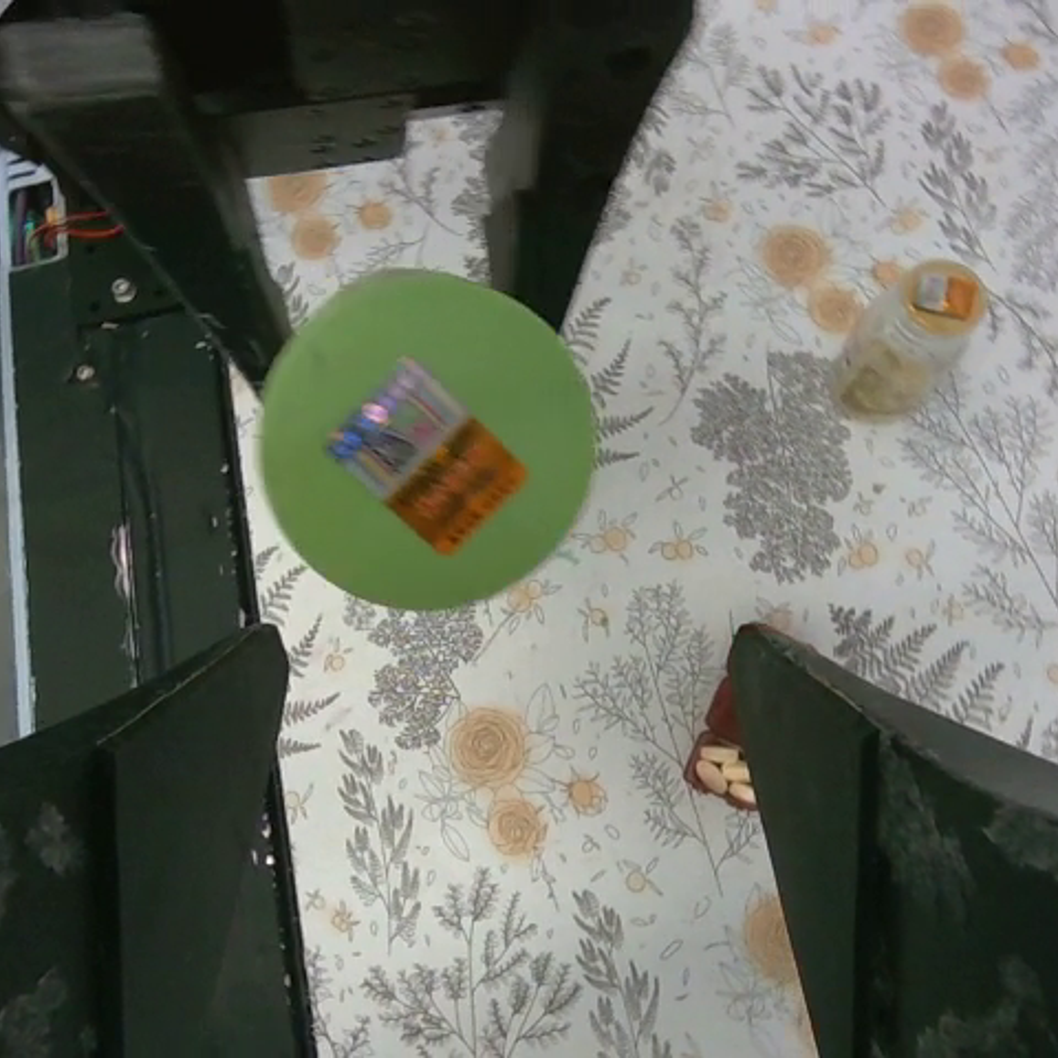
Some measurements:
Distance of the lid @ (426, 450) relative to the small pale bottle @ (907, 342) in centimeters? approx. 34.0 cm
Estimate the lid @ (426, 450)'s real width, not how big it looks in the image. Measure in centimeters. approx. 4.8 cm
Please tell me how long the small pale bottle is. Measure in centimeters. approx. 9.2 cm
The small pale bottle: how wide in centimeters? approx. 5.1 cm
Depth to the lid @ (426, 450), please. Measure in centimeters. approx. 12.4 cm
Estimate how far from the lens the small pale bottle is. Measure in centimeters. approx. 39.3 cm
